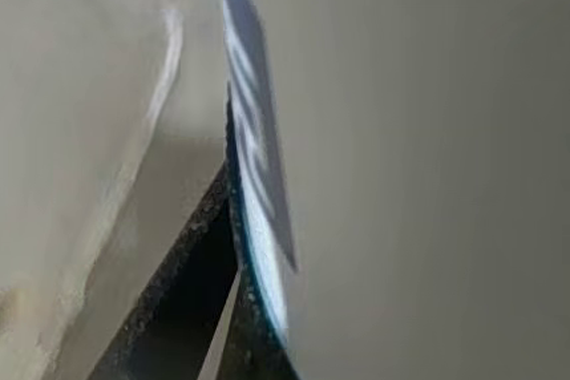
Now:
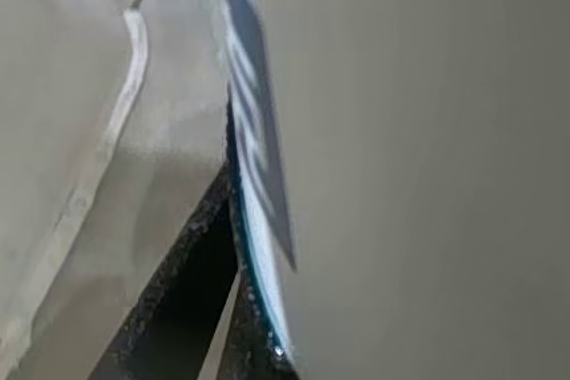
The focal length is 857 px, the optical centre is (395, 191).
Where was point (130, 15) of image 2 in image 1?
[166, 7]
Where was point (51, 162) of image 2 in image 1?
[98, 143]
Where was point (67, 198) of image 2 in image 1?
[111, 174]
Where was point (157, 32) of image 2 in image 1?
[188, 22]
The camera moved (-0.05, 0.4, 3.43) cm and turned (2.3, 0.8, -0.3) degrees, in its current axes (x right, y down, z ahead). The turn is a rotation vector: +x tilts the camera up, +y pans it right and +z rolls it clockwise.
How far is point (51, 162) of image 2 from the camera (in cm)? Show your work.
Match in image 1: (98, 143)
Lens distortion: small
Corrected for the turn = (98, 143) rotated by (-2.3, -0.8, 0.3) degrees = (85, 176)
Disparity in x = 85 - 51 = 34 px
Pixels from centre = 85 - 395 = -310 px
Depth = (focal length * move right - pixels from centre * move ahead) / disparity = (857 * (-0.05) - (-310) * 3.43) / 34 = (-42.85 - (-1063.3)) / 34 = 1020.45 / 34 = 30.0 cm
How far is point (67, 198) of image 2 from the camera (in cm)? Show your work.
Match in image 1: (111, 174)
Lens distortion: small
Corrected for the turn = (111, 174) rotated by (-2.3, -0.8, 0.3) degrees = (98, 207)
Disparity in x = 98 - 67 = 31 px
Pixels from centre = 98 - 395 = -297 px
Depth = (focal length * move right - pixels from centre * move ahead) / disparity = (857 * (-0.05) - (-297) * 3.43) / 31 = (-42.85 - (-1018.71)) / 31 = 975.86 / 31 = 31.5 cm
